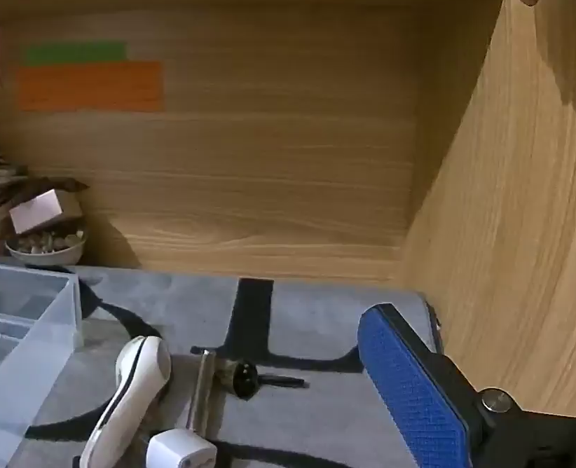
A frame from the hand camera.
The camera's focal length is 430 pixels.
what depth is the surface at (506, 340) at around 28.8 cm
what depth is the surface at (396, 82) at around 49.5 cm
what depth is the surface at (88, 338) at around 38.3 cm
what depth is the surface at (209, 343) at around 40.9 cm
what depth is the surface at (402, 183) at around 54.1 cm
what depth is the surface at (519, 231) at around 28.4 cm
